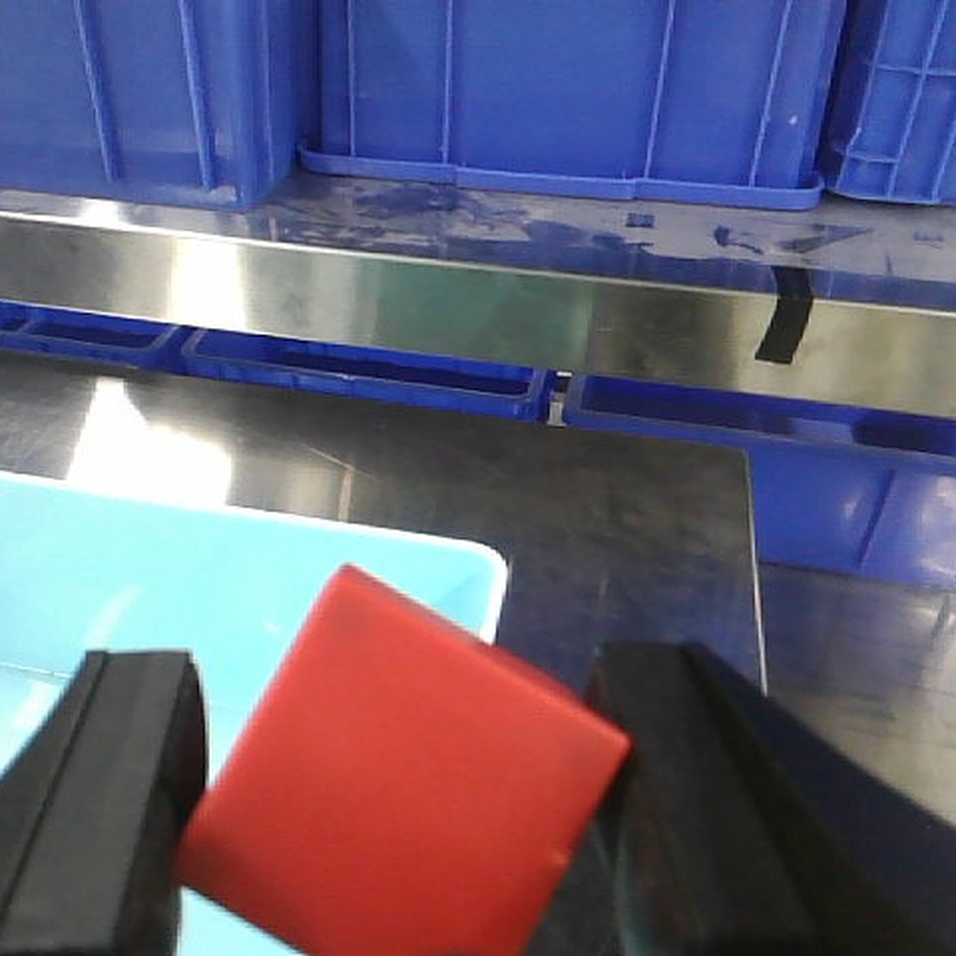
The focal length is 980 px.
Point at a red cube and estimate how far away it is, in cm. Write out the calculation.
Position in the image: (409, 791)
Endpoints: (254, 717), (555, 886)
Size in the image = sqrt((555 - 254)^2 + (886 - 717)^2) = 345 px
Physical size ≈ 3.6 cm
Depth = focal length * physical size / size in the image = 980 * 3.6 / 345 = 10.2 cm
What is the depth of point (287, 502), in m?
0.521
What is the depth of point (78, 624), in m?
0.399
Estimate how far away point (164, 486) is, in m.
0.534
